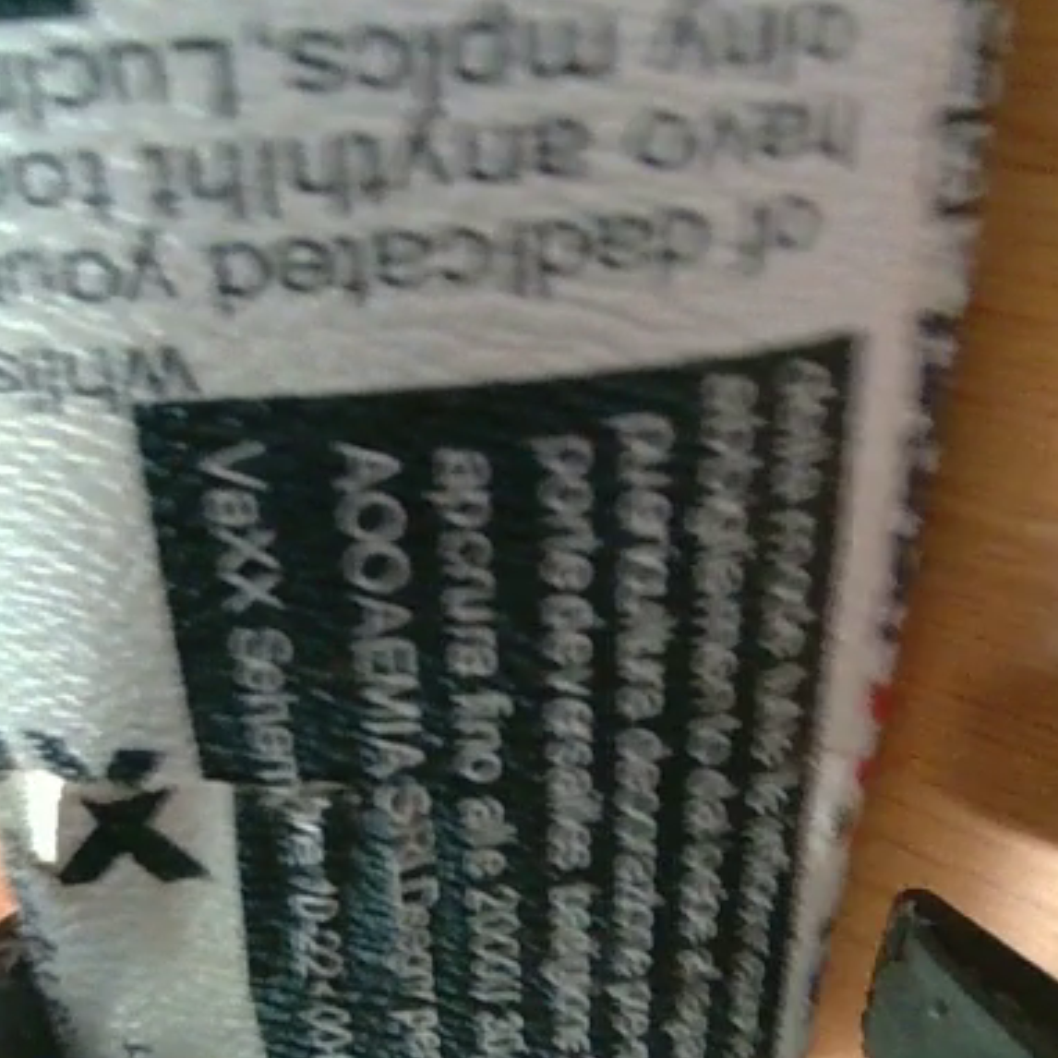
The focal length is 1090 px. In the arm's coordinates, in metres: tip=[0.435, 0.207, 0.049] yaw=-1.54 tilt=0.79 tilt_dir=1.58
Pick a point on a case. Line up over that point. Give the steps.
Case: at (422, 563)
Spot straight below the gripper: (492, 926)
Error right in the image ≈ 0.012 m (measured in the arm's xy plane; from this camera angle, the point appears left of the landing spot)
Error up in the image ≈ 0.046 m
Image right, in the arm's axes = (cos(yaw), sin(yaw)) = (cos(-1.54), sin(-1.54)) = (0.031, -1.000)
Image up, in the arm's axes = (-sin(yaw), cos(yaw)) = (1.000, 0.031)
Move = error right * image right + error up * image up = 0.012 * (0.031, -1.000) + 0.046 * (1.000, 0.031) = (0.046, -0.011) m
Goal = tip + move = (0.435, 0.207) + (0.046, -0.011) = (0.481, 0.196) m
Distance to move = sqrt(0.046^2 + (-0.011)^2) = 0.047 m
Lined up before moving (within 0.02 m)? 0.047 >= 0.02, so no
